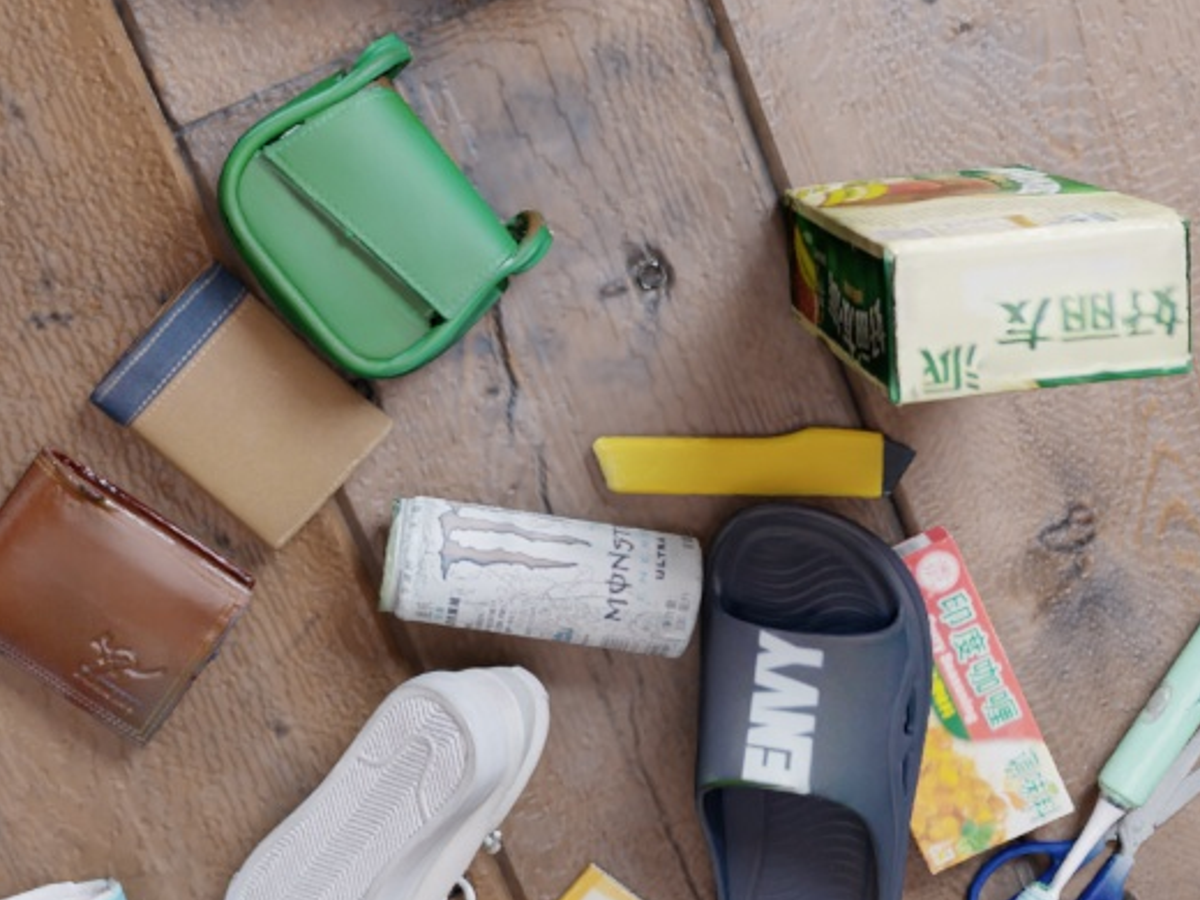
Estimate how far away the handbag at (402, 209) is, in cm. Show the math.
Edges: (273, 110), (453, 345)
Actual size ≈ 13.3 cm
Size in the image = √((453 - 273)² + (345 - 110)²) = 296 px
Focal length ≈ 2120 px
Depth = focal length · actual size / size in the image = 2120 · 13.3 / 296 = 95.3 cm
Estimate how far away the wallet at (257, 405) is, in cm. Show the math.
Edges: (152, 323), (336, 492)
Actual size ≈ 11.6 cm
Size in the image = √((336 - 152)² + (492 - 323)²) = 250 px
Depth = focal length · actual size / size in the image = 2120 · 11.6 / 250 = 98.4 cm
